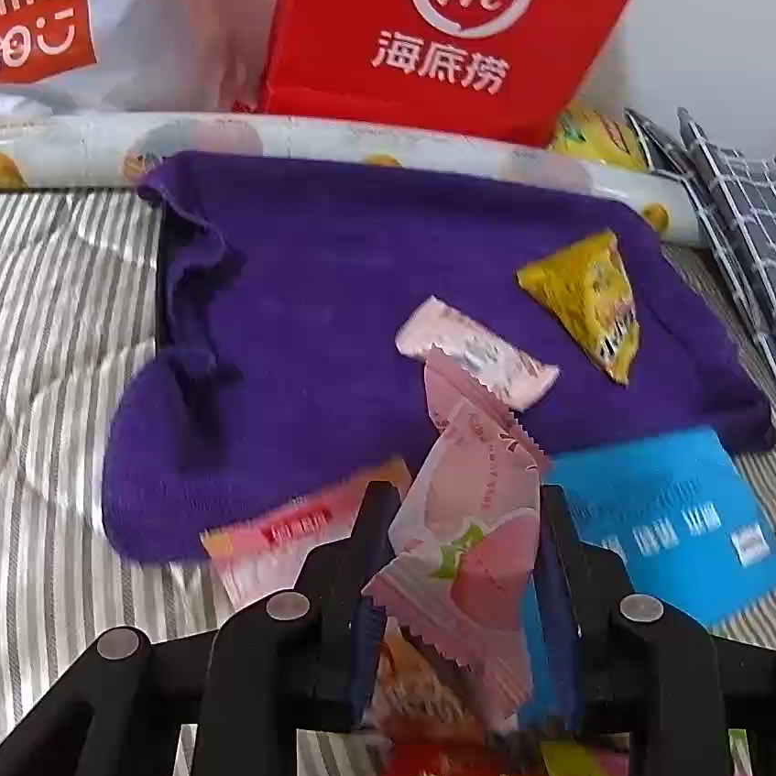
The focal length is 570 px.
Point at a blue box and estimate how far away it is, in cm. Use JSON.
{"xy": [673, 521], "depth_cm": 20.0}
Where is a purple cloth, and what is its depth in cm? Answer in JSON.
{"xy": [316, 283], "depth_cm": 29.4}
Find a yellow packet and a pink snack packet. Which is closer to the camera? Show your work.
Yellow packet: pixel (591, 301), depth ≈ 31.8 cm
Pink snack packet: pixel (463, 549), depth ≈ 10.7 cm
Compare the depths: 10.7 < 31.8
Closer to the camera: pink snack packet
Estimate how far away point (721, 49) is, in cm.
53.6
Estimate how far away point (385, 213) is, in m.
0.34
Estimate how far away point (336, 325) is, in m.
0.28
